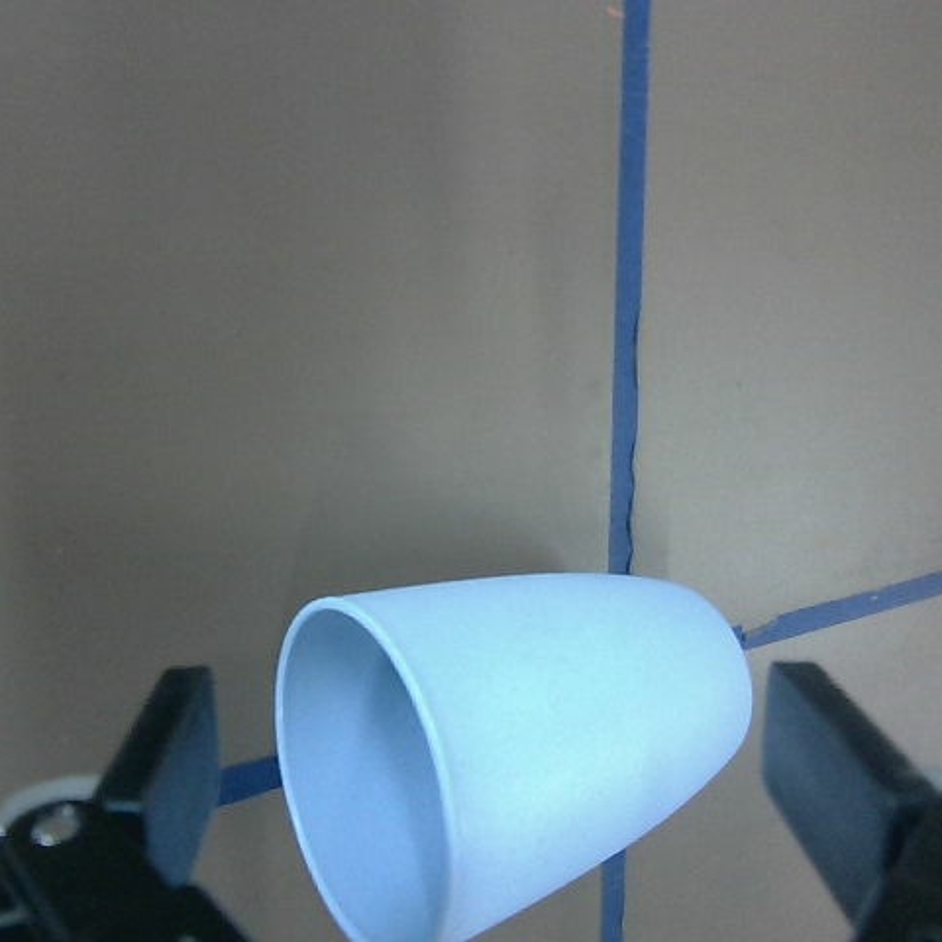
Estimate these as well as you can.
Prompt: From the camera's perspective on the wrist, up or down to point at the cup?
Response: Down.

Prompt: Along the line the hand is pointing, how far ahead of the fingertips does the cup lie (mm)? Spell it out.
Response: Fifteen millimetres.

